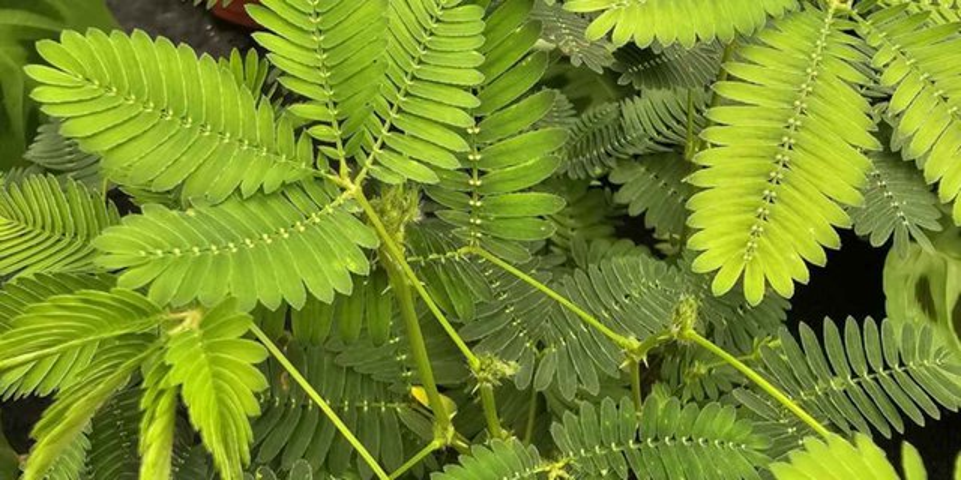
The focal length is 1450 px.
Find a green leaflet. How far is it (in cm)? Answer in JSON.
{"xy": [781, 155], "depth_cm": 28.2}
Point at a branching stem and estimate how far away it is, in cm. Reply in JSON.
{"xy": [419, 351], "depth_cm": 29.5}
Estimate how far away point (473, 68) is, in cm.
28.6
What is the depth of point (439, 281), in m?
0.309
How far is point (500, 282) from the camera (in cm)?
33.3
